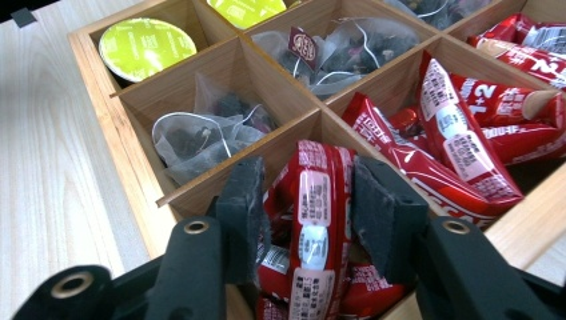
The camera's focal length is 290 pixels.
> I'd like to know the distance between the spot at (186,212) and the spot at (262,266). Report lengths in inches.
roughly 1.4 inches
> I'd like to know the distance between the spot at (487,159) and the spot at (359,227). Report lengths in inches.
roughly 2.0 inches
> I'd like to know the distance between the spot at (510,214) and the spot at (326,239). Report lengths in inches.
roughly 2.1 inches
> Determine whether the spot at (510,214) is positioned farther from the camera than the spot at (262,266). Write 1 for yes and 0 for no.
0
